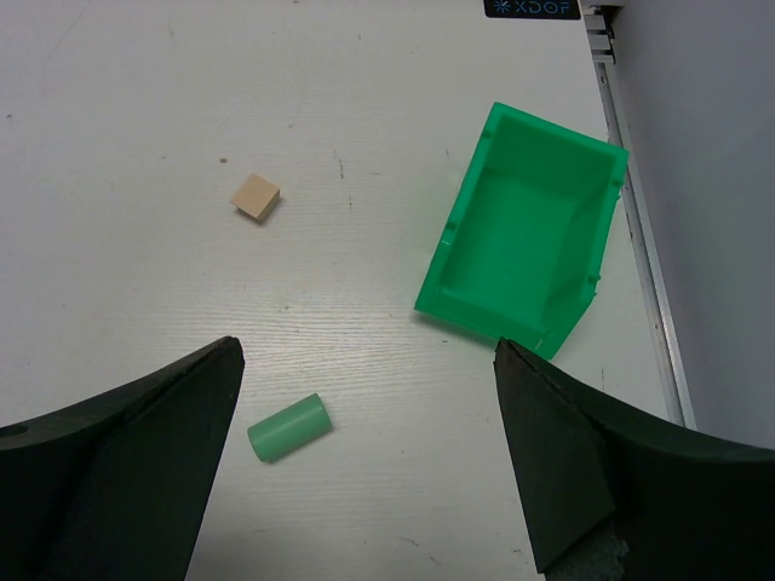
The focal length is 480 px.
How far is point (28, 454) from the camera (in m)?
0.063
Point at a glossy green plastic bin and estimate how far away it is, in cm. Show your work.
Location: (515, 265)
Edges: (491, 336), (568, 130)
Span in the image = √((568 - 491)² + (336 - 130)²) = 220 px
Real span ≈ 18.3 cm
Depth = focal length · real span / span in the image = 480 · 18.3 / 220 = 39.9 cm
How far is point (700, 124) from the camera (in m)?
0.447
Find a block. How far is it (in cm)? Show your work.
Location: (257, 196)
Edges: (245, 213), (267, 181)
Span in the image = √((267 - 245)² + (213 - 181)²) = 39 px
Real span ≈ 3.5 cm
Depth = focal length · real span / span in the image = 480 · 3.5 / 39 = 43.1 cm
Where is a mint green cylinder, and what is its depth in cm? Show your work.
Location: (303, 423)
Edges: (253, 448), (325, 411)
Span in the image = √((325 - 253)² + (448 - 411)²) = 81 px
Real span ≈ 6.0 cm
Depth = focal length · real span / span in the image = 480 · 6.0 / 81 = 35.6 cm
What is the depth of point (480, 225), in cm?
44.5
